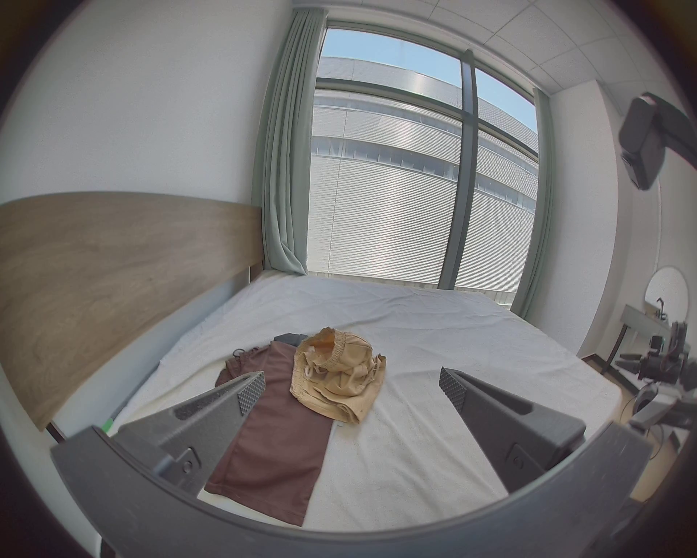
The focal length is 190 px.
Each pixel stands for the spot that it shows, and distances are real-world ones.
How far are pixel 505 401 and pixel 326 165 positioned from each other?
1.561 meters

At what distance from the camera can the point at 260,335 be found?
24.63 inches

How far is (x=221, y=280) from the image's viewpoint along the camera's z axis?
806mm

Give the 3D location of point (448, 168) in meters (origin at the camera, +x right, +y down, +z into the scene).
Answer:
(0.892, -0.993, 1.407)

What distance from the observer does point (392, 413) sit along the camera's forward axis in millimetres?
413

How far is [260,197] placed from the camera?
1.188 meters

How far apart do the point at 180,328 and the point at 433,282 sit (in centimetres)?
184.0

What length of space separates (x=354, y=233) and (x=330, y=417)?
1.296 meters

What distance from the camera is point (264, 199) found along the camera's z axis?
3.825ft

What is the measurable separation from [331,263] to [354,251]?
20.7cm

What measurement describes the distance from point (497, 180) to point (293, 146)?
180.9 cm

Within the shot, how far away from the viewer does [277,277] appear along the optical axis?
4.133 ft

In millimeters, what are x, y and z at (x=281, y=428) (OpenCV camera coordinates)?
(-133, 296, 300)

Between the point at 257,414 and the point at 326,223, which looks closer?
the point at 257,414

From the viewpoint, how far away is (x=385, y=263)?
1574mm

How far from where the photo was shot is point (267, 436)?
0.905 feet

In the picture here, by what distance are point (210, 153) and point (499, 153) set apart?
7.549ft

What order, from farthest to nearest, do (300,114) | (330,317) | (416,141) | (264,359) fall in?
1. (416,141)
2. (300,114)
3. (330,317)
4. (264,359)

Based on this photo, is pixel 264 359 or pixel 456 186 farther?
pixel 456 186

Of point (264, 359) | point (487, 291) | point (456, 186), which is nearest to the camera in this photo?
point (264, 359)

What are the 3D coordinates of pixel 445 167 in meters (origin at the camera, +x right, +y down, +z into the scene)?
(0.856, -0.989, 1.403)

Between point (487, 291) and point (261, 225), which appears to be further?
point (487, 291)

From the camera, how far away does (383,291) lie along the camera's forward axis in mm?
1315
